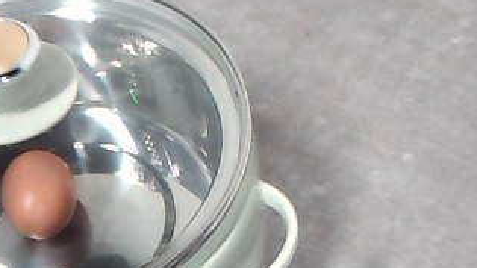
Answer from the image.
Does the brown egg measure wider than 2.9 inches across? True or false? false
